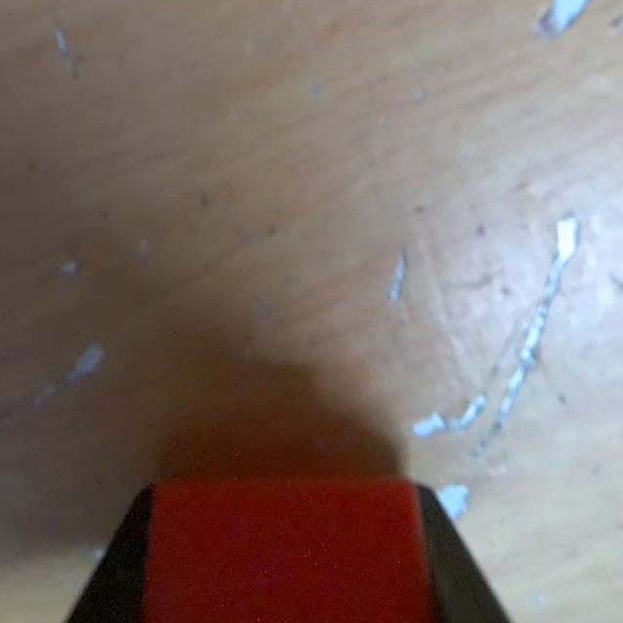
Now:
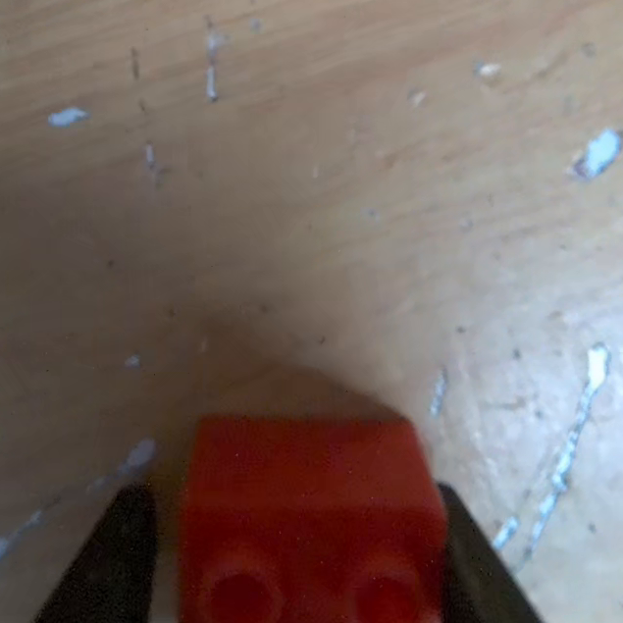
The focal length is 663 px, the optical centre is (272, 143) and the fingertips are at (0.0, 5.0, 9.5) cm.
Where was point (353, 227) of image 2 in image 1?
[297, 106]
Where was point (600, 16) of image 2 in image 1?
out of view
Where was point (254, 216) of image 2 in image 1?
[185, 102]
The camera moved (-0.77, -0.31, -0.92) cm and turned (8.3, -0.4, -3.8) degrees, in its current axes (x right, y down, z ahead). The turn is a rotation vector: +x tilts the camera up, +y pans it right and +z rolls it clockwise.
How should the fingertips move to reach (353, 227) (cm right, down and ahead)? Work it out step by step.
Match in image 1: (297, 106)
Lens distortion: small
Corrected for the turn = (297, 106) rotated by (-8.3, 0.4, 3.8) degrees = (301, 204)
Disparity in x = 301 − 353 = -52 px
Pixels from centre = 301 − 272 = 29 px
Depth = (focal length × move right − pixels from centre × move ahead) ÷ disparity = (663 × (-0.77) − 29 × (-0.92)) ÷ (-52) = (-510.51 − (-26.68)) ÷ (-52) = -483.83 ÷ (-52) = 9.3 cm
Right of the camera = (x − centre x) × depth ÷ focal length = (353 − 272) × 9.3 ÷ 663 = 1.1 cm
Down from the camera = (y − centre y) × depth ÷ focal length = (227 − 143) × 9.3 ÷ 663 = 1.2 cm
Offset = (right, down, depth) − fingertips = (1.1, 1.2, 9.3) − (0.0, 5.0, 9.5) = (1.1, -3.8, -0.2) cm
Would closing now pinch that exact spot? no
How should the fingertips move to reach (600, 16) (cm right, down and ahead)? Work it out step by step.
Match in image 1: out of view, so can't triangulate
Depth ≈ 8.9 cm
Right of the camera = (x − centre x) × depth ÷ focal length = (600 − 272) × 8.9 ÷ 663 = 4.4 cm
Down from the camera = (y − centre y) × depth ÷ focal length = (16 − 143) × 8.9 ÷ 663 = -1.7 cm
Offset = (right, down, depth) − fingertips = (4.4, -1.7, 8.9) − (0.0, 5.0, 9.5) = (4.4, -6.7, -0.6) cm
Would closing now pinch that exact spot? no
